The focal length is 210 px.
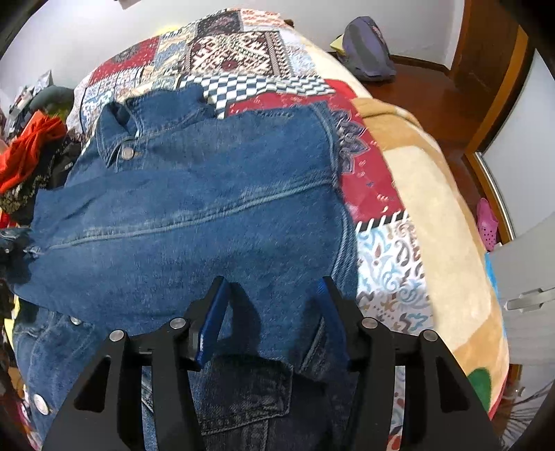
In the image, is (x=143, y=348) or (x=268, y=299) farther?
(x=268, y=299)

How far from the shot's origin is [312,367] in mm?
109

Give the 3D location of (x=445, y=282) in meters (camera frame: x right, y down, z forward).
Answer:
(0.134, 0.041, 0.121)

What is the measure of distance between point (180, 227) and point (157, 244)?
22 mm

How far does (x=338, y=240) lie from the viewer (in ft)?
0.45

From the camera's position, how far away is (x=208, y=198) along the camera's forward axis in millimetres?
155

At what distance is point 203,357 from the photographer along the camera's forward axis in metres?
0.06

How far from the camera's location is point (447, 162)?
708mm

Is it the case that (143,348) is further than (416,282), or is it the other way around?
(416,282)

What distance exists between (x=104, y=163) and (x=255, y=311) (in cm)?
27.4

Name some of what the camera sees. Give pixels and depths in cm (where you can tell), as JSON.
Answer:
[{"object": "patchwork bedspread", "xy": [235, 52], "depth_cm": 34.2}, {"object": "purple bag", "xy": [368, 49]}, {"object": "beige blanket", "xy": [437, 215], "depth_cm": 14.5}, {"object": "blue denim jacket", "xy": [194, 209], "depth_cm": 15.1}]

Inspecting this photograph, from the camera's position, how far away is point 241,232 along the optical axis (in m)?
0.14

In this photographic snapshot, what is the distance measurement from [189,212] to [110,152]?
0.19m

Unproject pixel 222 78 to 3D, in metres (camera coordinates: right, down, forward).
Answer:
(-0.078, -0.245, 0.277)

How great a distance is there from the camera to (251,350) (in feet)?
0.38

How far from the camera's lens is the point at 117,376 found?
43mm

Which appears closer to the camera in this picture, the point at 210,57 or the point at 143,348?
the point at 143,348

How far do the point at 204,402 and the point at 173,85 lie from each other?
0.41 m
